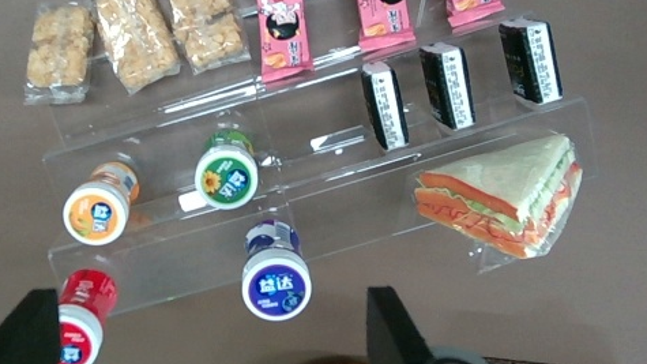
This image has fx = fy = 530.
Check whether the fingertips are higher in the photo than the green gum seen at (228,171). No.
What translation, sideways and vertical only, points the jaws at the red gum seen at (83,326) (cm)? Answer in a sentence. Move 12.5 cm to the left and 15.0 cm down.
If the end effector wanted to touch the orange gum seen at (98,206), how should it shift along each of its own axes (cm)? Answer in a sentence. Measured from the fingertips in gripper coordinates, the orange gum seen at (98,206) lies 12.6 cm to the left, 6.9 cm down and 30.1 cm forward.
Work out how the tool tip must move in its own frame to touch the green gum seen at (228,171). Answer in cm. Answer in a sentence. In the end effector's own frame, reaching the green gum seen at (228,171) takes a move of 1.2 cm to the left, 3.6 cm down and 30.1 cm forward.
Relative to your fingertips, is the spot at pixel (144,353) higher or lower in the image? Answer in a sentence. In the image, the spot at pixel (144,353) appears lower than the fingertips.
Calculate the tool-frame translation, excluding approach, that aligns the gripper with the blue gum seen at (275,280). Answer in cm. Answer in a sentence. The alignment correction needed for the blue gum seen at (275,280) in the gripper's own frame is 2.8 cm to the right and 11.0 cm down.
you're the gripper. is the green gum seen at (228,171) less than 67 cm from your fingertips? Yes
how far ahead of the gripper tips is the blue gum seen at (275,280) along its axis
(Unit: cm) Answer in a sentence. I'd say 24.4 cm.
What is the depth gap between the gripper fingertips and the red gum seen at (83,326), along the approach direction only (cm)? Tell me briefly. Looks like 24.4 cm.
